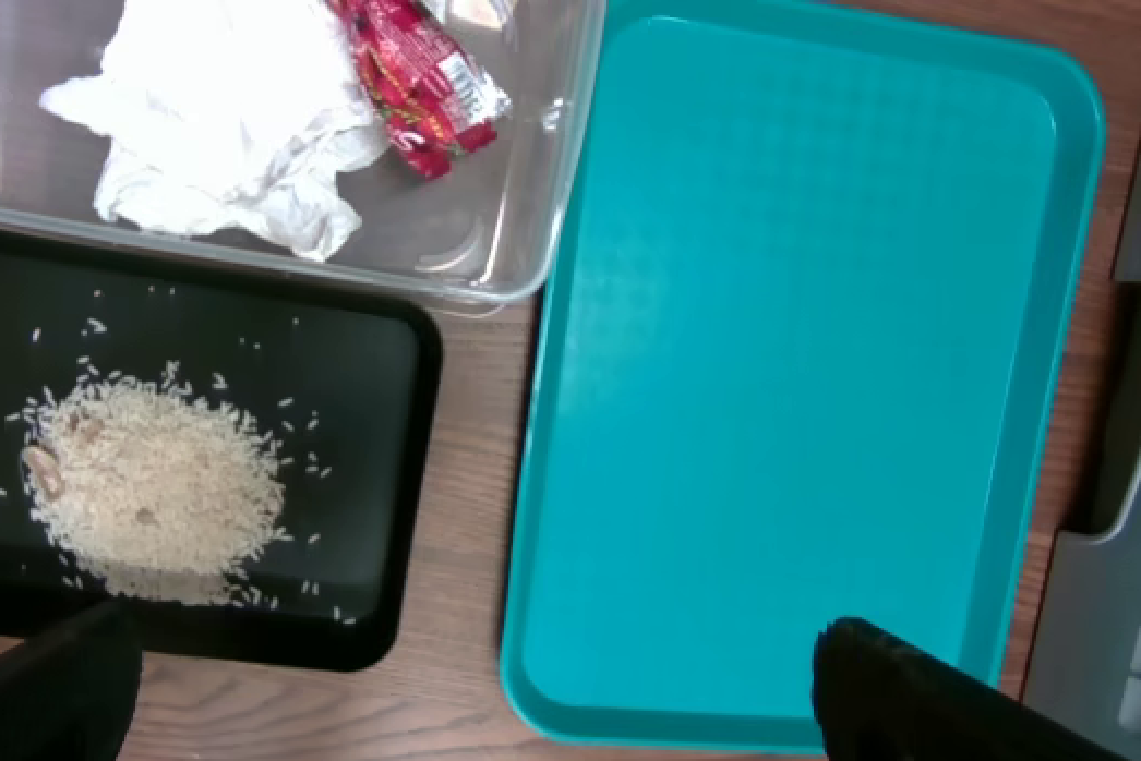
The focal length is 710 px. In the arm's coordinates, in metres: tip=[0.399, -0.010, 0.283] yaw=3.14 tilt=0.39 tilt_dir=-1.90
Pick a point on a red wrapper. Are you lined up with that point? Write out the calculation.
Red wrapper: at (441, 101)
Spot straight below the gripper: (407, 412)
Offset right in the image ≈ 0.015 m
Offset up in the image ≈ 0.154 m
Image right, in the arm's axes = (cos(yaw), sin(yaw)) = (cos(3.14), sin(3.14)) = (-1.000, 0.002)
Image up, in the arm's axes = (-sin(yaw), cos(yaw)) = (-0.002, -1.000)
Move = offset right × image right + offset up × image up = 0.015 × (-1.000, 0.002) + 0.154 × (-0.002, -1.000) = (-0.015, -0.154) m
New position = tip + move = (0.399, -0.010) + (-0.015, -0.154) = (0.384, -0.164) m
Distance to move = √((-0.015)² + (-0.154)²) = 0.155 m
Lined up (within 0.02 m)? 0.155 ≥ 0.02, so no
